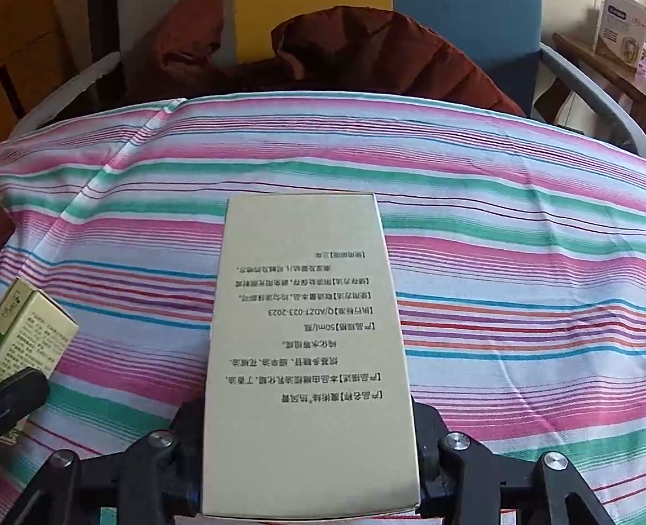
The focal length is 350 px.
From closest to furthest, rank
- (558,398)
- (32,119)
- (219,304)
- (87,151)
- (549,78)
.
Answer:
(219,304), (558,398), (87,151), (32,119), (549,78)

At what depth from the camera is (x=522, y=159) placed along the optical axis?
0.811 feet

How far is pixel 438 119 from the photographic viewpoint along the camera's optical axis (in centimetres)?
28.1

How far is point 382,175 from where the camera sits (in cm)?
22.9

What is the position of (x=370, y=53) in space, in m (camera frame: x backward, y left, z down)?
(-0.412, -0.068, -0.288)

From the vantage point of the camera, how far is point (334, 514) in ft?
0.195

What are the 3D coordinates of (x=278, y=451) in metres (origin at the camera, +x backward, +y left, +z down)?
(-0.067, 0.009, 0.041)

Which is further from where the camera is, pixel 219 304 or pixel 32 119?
pixel 32 119

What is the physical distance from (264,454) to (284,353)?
0.025 m

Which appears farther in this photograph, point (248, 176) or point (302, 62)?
point (302, 62)

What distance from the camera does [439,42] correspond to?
1.261ft

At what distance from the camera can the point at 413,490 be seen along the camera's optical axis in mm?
63

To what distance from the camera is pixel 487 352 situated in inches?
5.69

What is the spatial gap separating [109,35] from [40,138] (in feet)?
2.382

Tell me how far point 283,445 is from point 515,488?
0.191ft

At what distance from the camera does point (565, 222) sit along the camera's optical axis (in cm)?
20.0

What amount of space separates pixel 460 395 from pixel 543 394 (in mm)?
44

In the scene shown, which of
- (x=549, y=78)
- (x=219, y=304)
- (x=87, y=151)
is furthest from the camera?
(x=549, y=78)

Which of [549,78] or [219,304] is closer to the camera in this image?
[219,304]

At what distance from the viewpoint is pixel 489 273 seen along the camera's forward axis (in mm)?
175

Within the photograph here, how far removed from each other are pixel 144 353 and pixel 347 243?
111 mm

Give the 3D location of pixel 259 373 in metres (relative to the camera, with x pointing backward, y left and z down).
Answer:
(-0.078, 0.015, 0.026)

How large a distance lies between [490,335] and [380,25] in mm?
429
